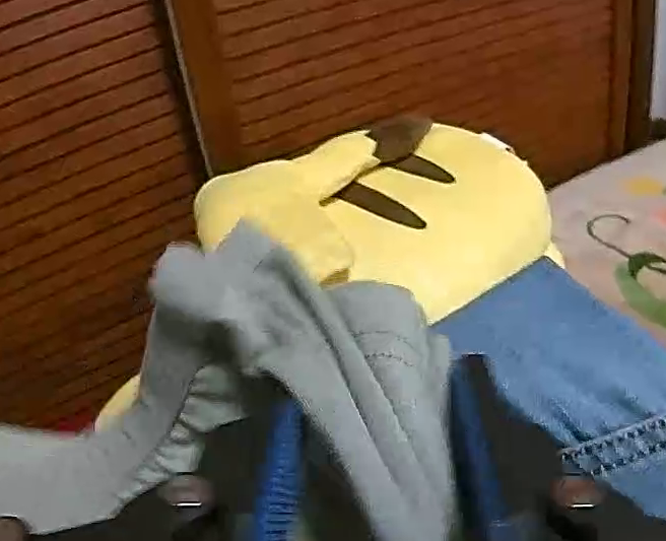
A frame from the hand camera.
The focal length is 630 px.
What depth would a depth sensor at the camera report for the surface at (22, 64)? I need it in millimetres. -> ~579 millimetres
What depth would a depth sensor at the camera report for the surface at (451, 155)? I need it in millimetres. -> ~658 millimetres
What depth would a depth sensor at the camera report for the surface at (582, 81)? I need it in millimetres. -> ~972 millimetres
